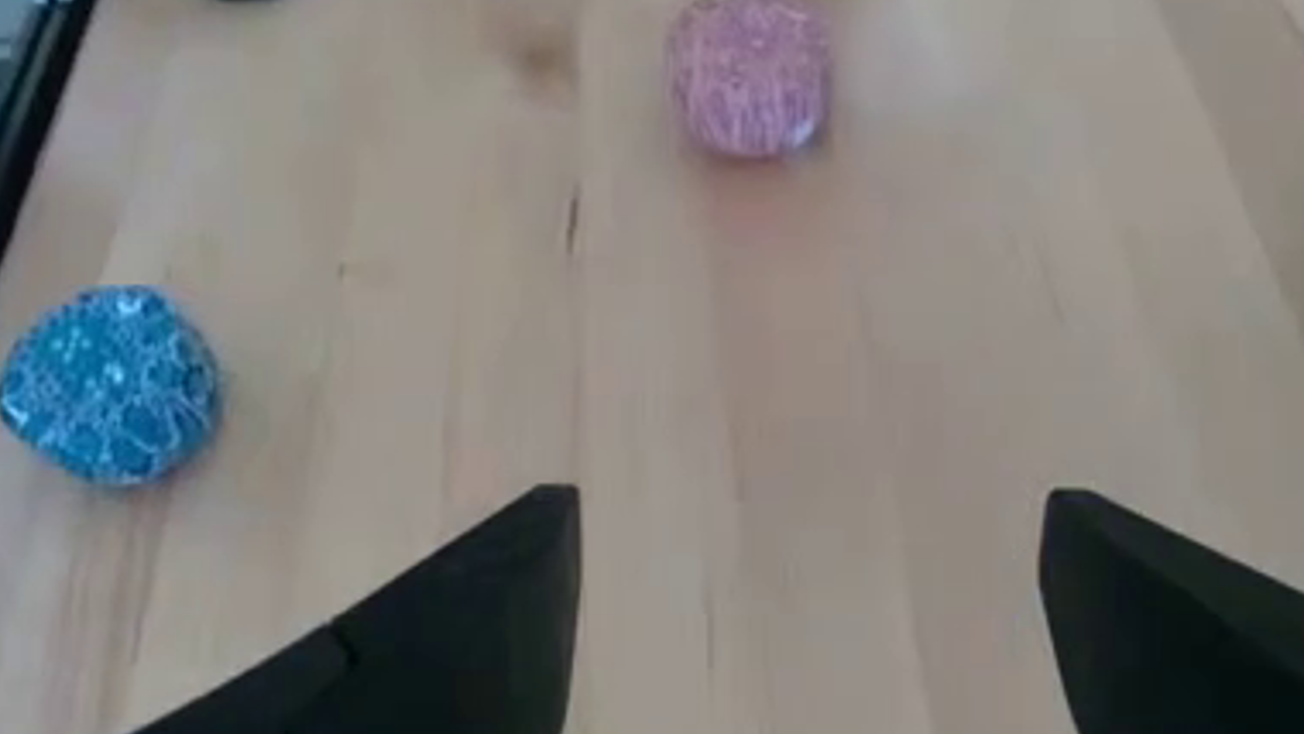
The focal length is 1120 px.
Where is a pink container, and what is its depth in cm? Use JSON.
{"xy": [749, 46], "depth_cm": 40.0}
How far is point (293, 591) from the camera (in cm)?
34.5
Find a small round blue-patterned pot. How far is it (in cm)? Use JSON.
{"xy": [111, 382], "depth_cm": 34.8}
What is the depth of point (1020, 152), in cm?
41.2
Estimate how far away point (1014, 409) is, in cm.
35.4
